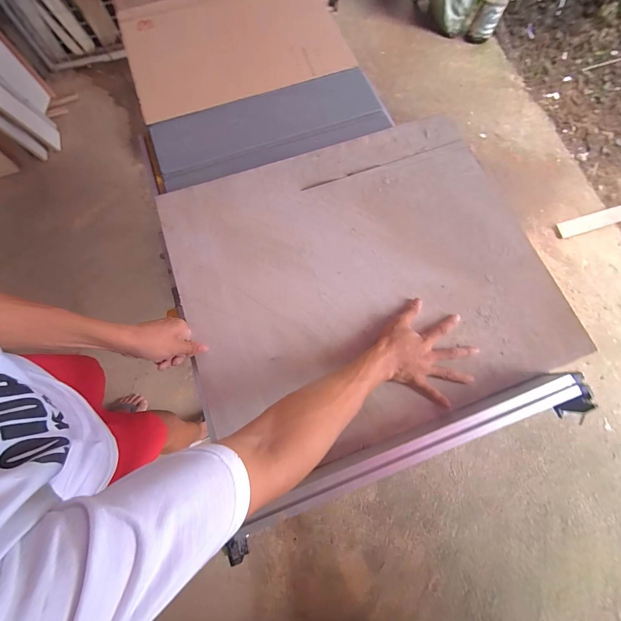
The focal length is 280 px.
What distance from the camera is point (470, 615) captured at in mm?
1160

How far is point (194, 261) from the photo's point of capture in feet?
1.868

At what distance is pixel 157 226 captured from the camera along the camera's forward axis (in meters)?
1.540

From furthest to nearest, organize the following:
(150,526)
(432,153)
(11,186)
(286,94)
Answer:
(11,186) > (286,94) > (432,153) > (150,526)

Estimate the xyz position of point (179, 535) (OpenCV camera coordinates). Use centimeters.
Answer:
(-8.9, 15.2, 19.1)

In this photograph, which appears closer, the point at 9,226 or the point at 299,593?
the point at 299,593

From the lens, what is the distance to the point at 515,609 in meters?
1.169

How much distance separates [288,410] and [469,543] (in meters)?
1.422

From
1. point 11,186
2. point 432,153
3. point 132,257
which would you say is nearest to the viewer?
point 432,153

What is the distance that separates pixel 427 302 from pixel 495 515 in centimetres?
130.3

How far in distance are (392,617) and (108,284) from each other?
1.964 meters

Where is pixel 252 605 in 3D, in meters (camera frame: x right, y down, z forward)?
(-0.231, 1.175, 1.120)

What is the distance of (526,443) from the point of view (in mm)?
1364

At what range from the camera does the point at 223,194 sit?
0.604m

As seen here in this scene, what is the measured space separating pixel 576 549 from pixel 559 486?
257mm

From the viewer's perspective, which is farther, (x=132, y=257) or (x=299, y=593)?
(x=132, y=257)

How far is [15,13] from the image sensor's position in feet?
5.357

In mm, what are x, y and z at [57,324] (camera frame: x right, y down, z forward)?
(-339, 19, 377)

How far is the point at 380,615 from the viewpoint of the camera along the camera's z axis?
1.133 m

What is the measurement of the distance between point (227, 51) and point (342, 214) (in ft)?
2.458

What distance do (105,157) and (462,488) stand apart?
8.583 ft

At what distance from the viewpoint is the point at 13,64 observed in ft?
5.322

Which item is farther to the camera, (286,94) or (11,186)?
(11,186)
